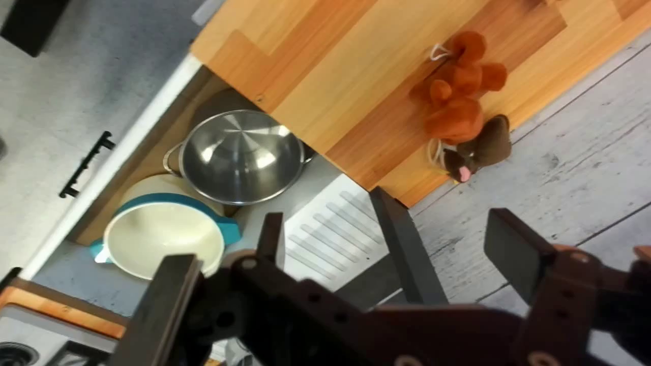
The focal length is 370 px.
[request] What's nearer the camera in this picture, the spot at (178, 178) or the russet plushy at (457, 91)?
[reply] The russet plushy at (457, 91) is in front.
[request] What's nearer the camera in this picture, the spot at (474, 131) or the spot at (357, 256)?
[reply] The spot at (474, 131) is in front.
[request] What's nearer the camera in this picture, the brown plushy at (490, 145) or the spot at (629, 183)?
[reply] The spot at (629, 183) is in front.
